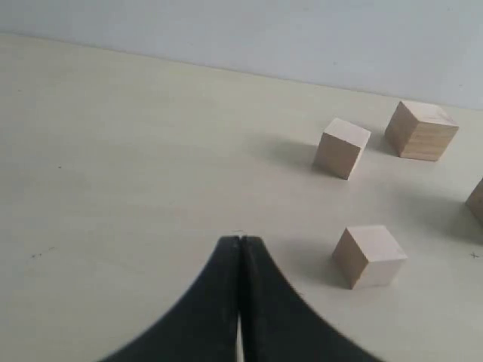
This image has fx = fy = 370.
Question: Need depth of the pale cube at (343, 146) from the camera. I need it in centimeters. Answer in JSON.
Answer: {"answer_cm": 43.7}

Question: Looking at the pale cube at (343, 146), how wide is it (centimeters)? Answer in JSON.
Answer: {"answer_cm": 5.0}

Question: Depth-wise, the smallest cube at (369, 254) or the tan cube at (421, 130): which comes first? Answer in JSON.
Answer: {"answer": "smallest cube"}

